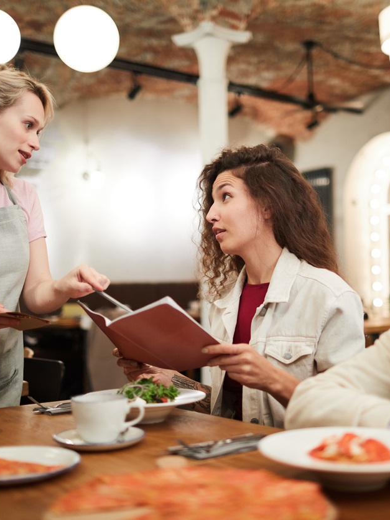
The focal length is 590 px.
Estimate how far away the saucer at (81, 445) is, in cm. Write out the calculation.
Edges: (52, 437), (144, 434)
True size ≈ 18.9 cm
Size in the image = √((144 − 52)² + (437 − 434)²) = 92 px
Distance = focal length × true size ÷ size in the image = 590 × 18.9 ÷ 92 = 121.2 cm
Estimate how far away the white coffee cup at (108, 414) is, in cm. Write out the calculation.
Edges: (72, 411), (144, 411)
True size ≈ 14.5 cm
Size in the image = 144 − 72 = 72 px
Distance = focal length × true size ÷ size in the image = 590 × 14.5 ÷ 72 = 118.8 cm
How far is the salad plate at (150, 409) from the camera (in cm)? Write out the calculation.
Edges: (89, 393), (202, 391)
True size ≈ 27.6 cm
Size in the image = √((202 − 89)² + (393 − 391)²) = 113 px
Distance = focal length × true size ÷ size in the image = 590 × 27.6 ÷ 113 = 144.1 cm
